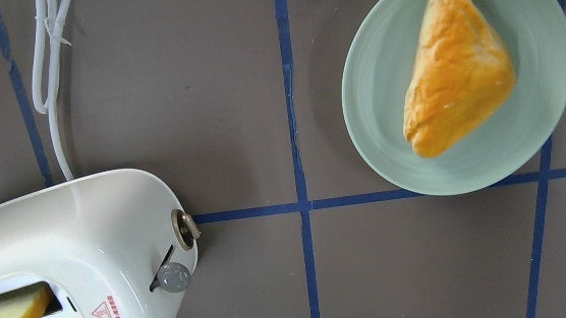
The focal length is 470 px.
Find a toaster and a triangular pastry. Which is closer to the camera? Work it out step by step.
Toaster: pixel (107, 238), depth ≈ 33.3 cm
Triangular pastry: pixel (464, 75), depth ≈ 37.4 cm
Compare the depths: 33.3 < 37.4
Closer: toaster
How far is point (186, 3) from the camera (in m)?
0.399
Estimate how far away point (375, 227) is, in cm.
48.0
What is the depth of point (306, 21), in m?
0.405
